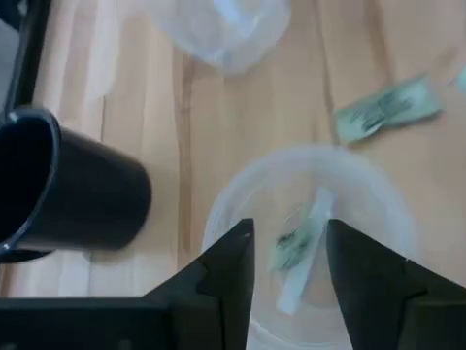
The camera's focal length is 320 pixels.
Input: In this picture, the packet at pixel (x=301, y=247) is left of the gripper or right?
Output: Right, that's it.
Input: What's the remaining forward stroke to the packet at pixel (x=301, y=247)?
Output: The packet at pixel (x=301, y=247): 0.076 m.
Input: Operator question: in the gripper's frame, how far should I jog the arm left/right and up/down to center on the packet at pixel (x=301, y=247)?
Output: It's 0.014 m to the right and 0.054 m down in the gripper's frame.
